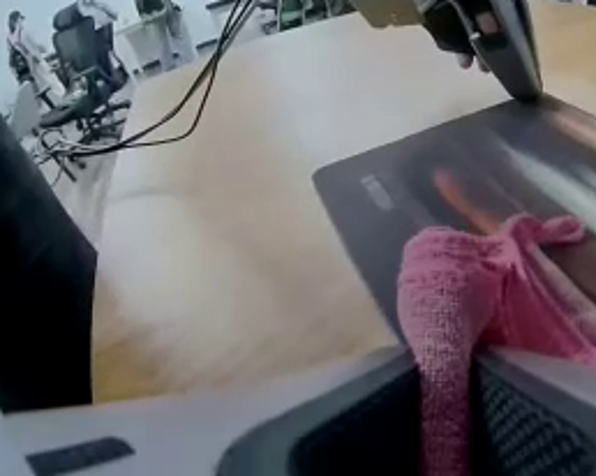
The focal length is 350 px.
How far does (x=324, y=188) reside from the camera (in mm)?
216

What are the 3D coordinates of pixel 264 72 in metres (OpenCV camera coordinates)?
(-0.055, -0.214, 0.452)

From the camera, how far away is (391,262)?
0.156 metres

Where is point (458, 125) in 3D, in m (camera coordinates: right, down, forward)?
(0.109, -0.079, 0.218)

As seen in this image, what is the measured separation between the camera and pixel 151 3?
3267mm

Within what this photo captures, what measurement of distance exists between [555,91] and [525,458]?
280mm

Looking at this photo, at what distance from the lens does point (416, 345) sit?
96 millimetres

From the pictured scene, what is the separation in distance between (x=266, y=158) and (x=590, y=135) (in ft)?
0.772

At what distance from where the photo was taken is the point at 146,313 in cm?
19.7

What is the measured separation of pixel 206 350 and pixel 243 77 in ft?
1.307

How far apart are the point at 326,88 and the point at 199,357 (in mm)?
279

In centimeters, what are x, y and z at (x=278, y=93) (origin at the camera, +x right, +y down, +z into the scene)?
(-2.8, -15.4, 37.5)

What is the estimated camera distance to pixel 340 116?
11.26 inches

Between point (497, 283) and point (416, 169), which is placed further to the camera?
point (416, 169)

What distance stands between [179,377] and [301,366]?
0.187 feet

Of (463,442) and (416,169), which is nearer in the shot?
(463,442)

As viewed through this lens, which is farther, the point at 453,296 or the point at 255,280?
the point at 255,280

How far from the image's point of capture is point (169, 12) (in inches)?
130.07

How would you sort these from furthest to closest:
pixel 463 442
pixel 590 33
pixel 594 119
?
pixel 590 33 > pixel 594 119 > pixel 463 442

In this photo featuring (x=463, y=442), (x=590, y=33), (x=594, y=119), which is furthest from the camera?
(x=590, y=33)

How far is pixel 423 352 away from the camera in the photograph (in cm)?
9.4

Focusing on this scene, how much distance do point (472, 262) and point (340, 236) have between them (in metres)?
0.089

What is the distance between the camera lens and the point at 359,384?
8.5 cm
